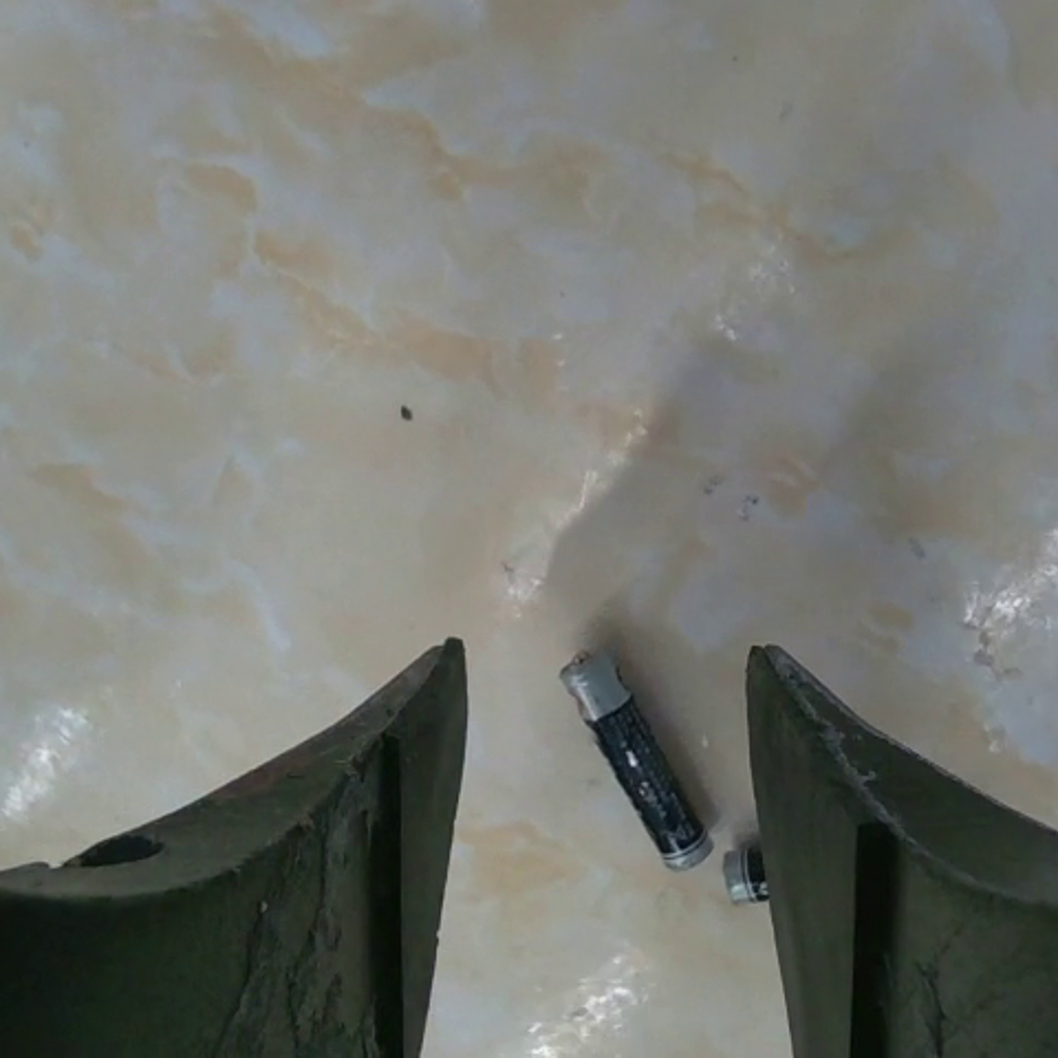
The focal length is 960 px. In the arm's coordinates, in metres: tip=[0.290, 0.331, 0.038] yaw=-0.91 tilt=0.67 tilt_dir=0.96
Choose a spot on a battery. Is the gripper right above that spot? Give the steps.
Battery: pixel (607, 706)
Where the gripper would land: (636, 622)
Error right in the picture ≈ -0.004 m
Error up in the picture ≈ -0.015 m
Picture right, in the arm's axes = (cos(yaw), sin(yaw)) = (cos(-0.91), sin(-0.91)) = (0.614, -0.790)
Picture up, in the arm's axes = (-sin(yaw), cos(yaw)) = (0.790, 0.614)
Move = error right · picture right + error up · picture up = -0.004 · (0.614, -0.790) + (-0.015) · (0.790, 0.614) = (-0.014, -0.006) m
Target = tip + move = (0.290, 0.331) + (-0.014, -0.006) = (0.276, 0.325) m
Length of the move = √((-0.014)² + (-0.006)²) = 0.015 m
Lined up (within 0.02 m)? 0.015 < 0.02, so yes
